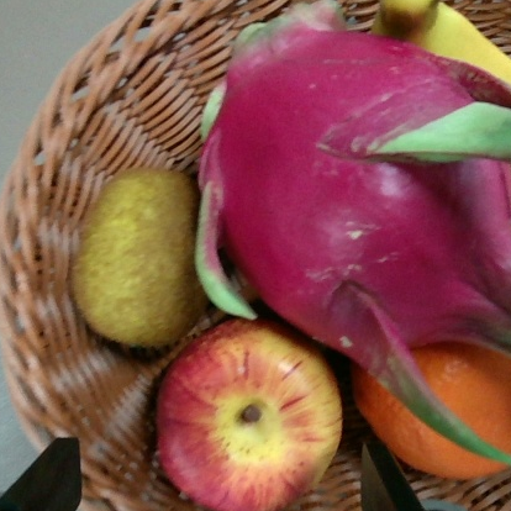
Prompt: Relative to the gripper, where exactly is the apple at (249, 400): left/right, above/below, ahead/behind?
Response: 1.0 cm right, 2.4 cm up and 0.2 cm forward

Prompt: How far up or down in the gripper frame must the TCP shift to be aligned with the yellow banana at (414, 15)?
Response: 14.9 cm up

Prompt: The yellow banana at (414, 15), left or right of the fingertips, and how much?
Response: 6.2 cm right

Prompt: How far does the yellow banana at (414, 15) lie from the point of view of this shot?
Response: 15.0 cm

